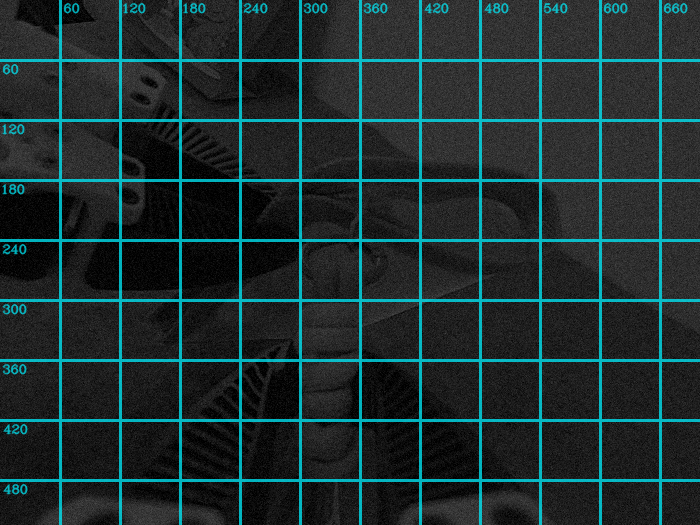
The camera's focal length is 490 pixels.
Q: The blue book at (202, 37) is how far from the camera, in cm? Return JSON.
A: {"value_cm": 56.0}
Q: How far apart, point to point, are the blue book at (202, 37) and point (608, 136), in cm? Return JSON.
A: {"value_cm": 44.3}
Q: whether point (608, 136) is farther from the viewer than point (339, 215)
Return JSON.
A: {"value": true}
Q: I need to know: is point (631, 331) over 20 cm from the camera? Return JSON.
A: {"value": true}
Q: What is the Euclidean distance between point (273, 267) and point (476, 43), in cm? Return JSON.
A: {"value_cm": 42.7}
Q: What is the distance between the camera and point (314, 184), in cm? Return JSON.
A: {"value_cm": 15.0}
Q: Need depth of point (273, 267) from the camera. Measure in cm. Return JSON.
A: {"value_cm": 16.0}
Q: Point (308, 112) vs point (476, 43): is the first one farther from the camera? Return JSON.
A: {"value": true}
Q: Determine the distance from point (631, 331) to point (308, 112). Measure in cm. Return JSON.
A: {"value_cm": 42.5}
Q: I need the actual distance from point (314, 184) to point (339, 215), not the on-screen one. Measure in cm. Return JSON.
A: {"value_cm": 1.2}
